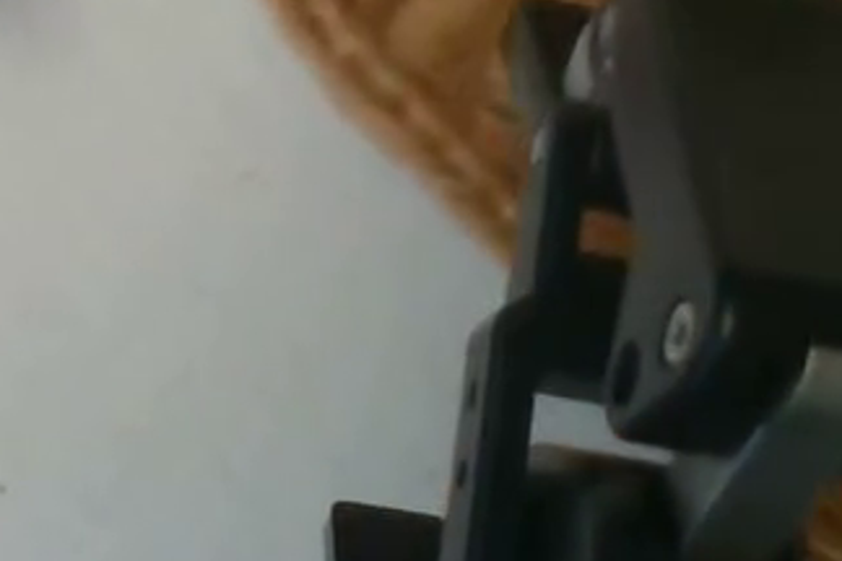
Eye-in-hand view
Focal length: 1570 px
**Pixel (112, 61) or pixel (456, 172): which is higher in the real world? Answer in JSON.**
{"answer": "pixel (456, 172)"}

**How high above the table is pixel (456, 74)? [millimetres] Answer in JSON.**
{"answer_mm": 51}

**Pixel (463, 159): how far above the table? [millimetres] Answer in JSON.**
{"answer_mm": 65}

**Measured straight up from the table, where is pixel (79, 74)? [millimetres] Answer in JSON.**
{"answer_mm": 0}

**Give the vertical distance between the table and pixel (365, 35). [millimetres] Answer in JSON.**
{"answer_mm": 66}

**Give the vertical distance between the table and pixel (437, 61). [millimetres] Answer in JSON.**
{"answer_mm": 53}

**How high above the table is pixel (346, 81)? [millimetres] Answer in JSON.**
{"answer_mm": 67}

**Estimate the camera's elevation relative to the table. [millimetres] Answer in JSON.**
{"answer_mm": 343}

